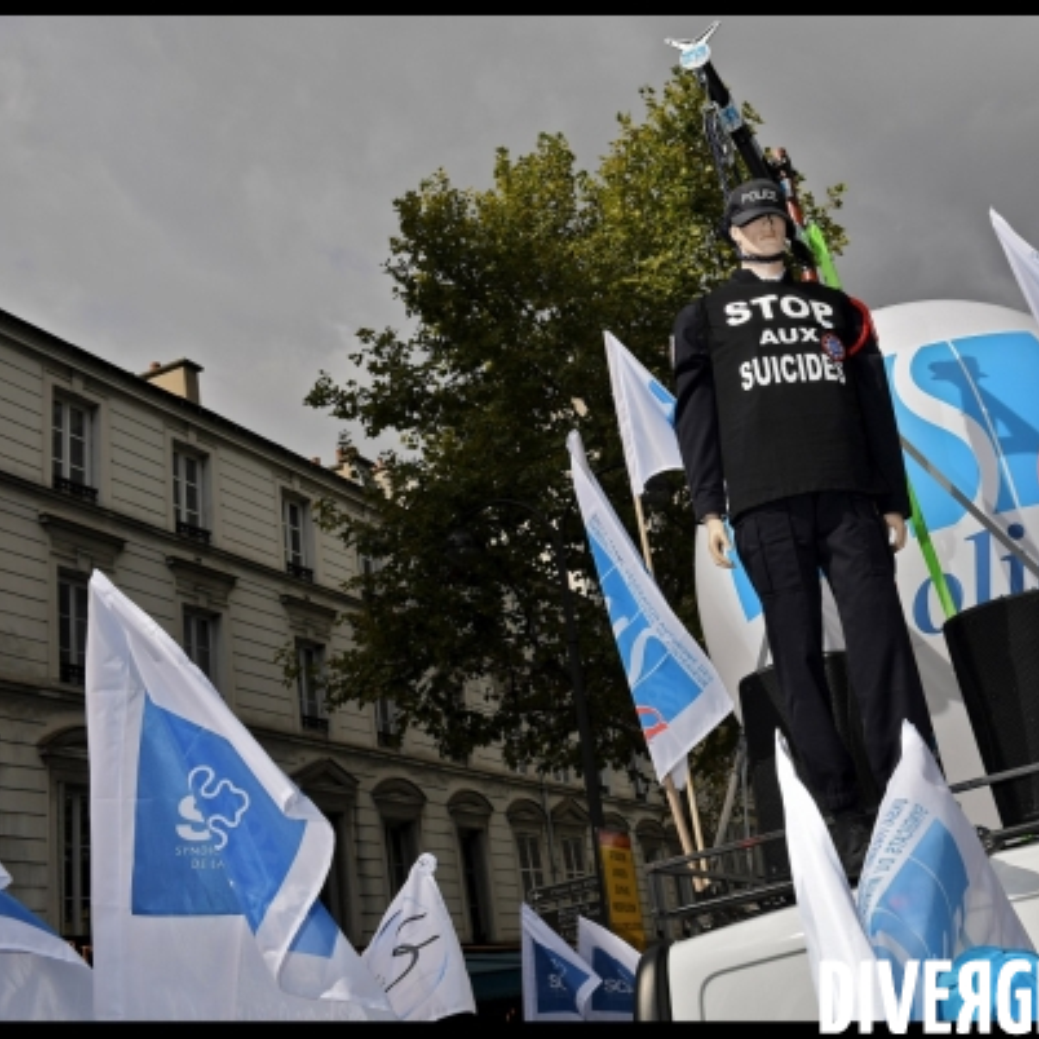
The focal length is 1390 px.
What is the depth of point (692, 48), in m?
6.285
